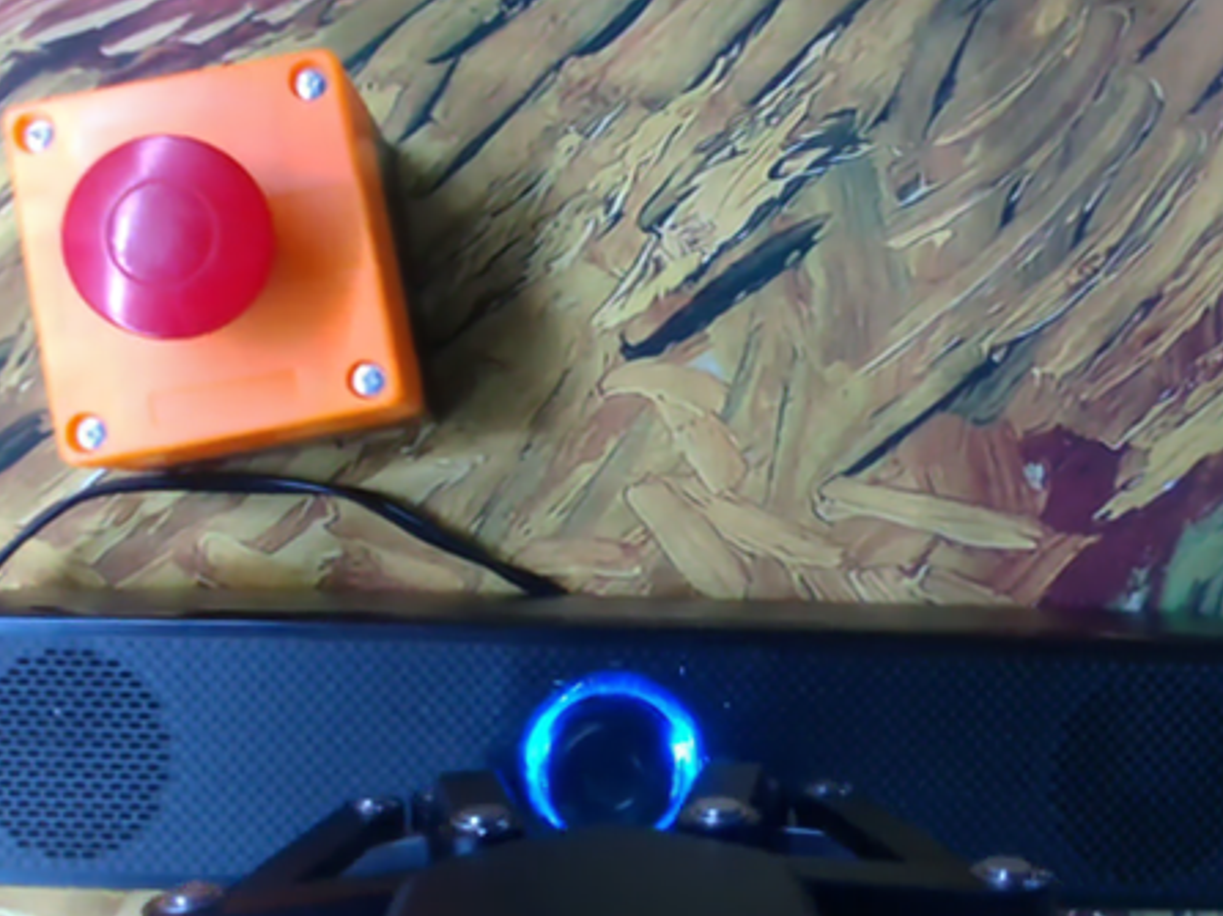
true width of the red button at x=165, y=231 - 0.04 m
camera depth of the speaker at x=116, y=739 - 0.27 m
